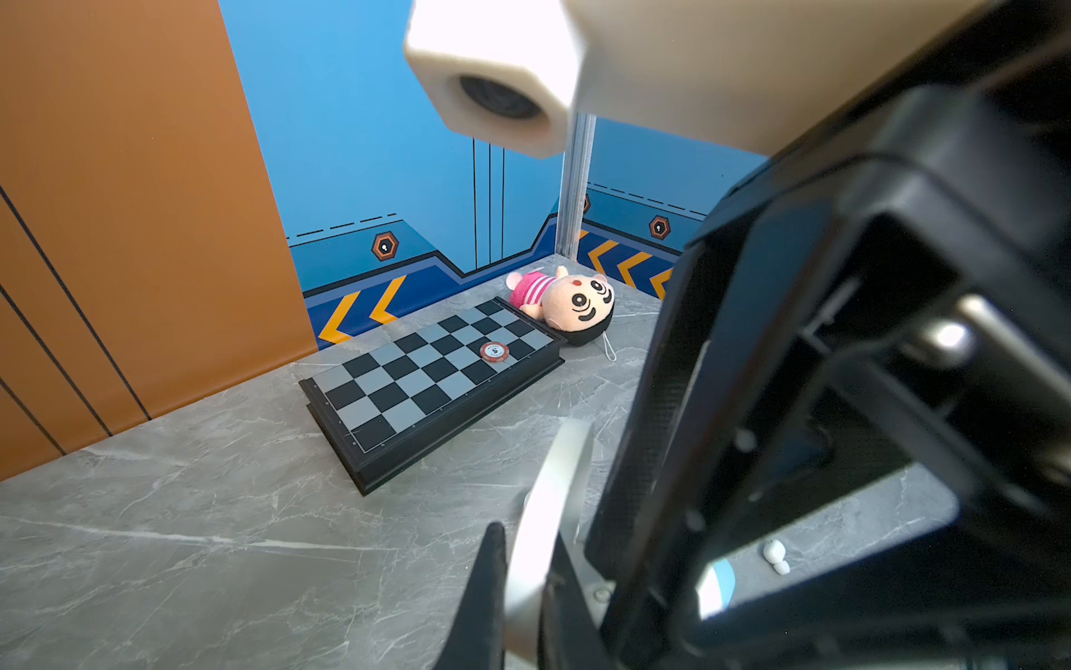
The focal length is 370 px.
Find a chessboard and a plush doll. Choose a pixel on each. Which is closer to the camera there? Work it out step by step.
Chessboard: pixel (399, 398), depth ≈ 43.9 cm
Plush doll: pixel (570, 301), depth ≈ 56.1 cm
Compare the depths: 43.9 < 56.1
Closer: chessboard
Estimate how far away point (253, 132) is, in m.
0.427
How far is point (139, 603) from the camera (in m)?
0.299
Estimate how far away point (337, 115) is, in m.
0.485
